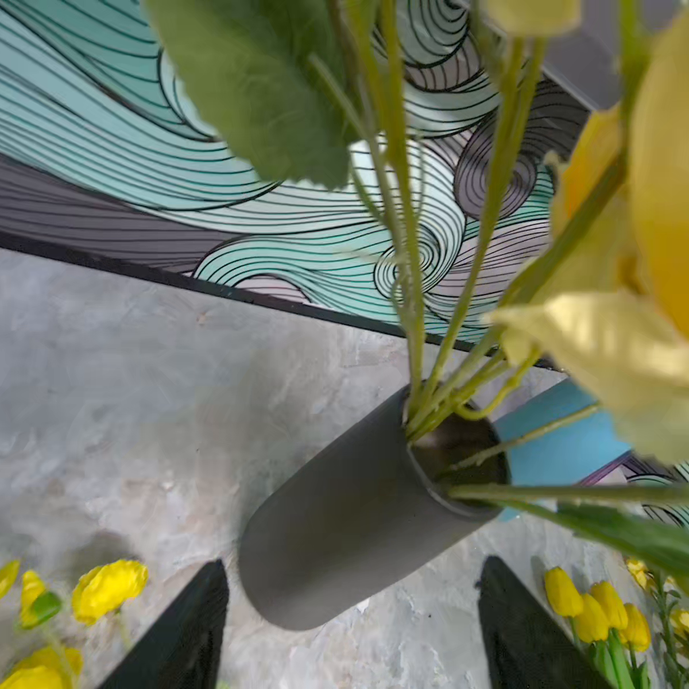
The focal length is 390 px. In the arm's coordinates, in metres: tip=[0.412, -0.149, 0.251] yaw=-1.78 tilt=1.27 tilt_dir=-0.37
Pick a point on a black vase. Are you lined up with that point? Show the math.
Black vase: at (362, 518)
Spot straight below the gripper: (185, 679)
Offset right in the picture ≈ 0.043 m
Offset up in the picture ≈ 0.047 m
Picture right, in the arm's axes = (cos(yaw), sin(yaw)) = (cos(-1.78), sin(-1.78)) = (-0.208, -0.978)
Picture up, in the arm's axes = (-sin(yaw), cos(yaw)) = (0.978, -0.208)
Move = offset right * picture right + offset up * picture up = 0.043 * (-0.208, -0.978) + 0.047 * (0.978, -0.208) = (0.037, -0.052) m
Goal = tip + move = (0.412, -0.149) + (0.037, -0.052) = (0.449, -0.201) m
Distance to move = sqrt(0.037^2 + (-0.052)^2) = 0.064 m
Lined up (within 0.02 m)? 0.064 >= 0.02, so no
